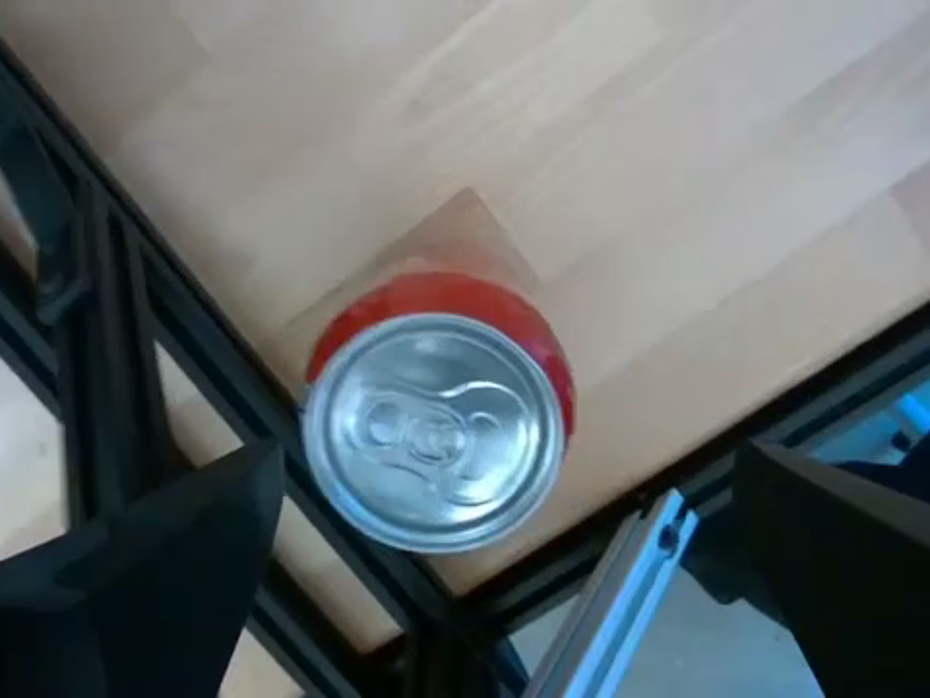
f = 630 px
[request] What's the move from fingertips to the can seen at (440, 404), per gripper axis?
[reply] left 0.4 inches; up 0.0 inches; forward 1.0 inches
